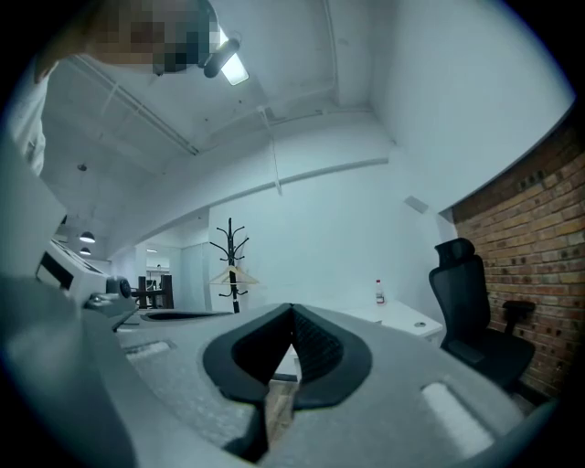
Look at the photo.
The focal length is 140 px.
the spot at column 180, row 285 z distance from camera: 360 cm
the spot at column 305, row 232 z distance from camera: 132 cm
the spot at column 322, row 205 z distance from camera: 135 cm
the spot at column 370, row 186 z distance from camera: 128 cm
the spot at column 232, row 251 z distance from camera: 121 cm
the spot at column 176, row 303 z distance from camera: 345 cm
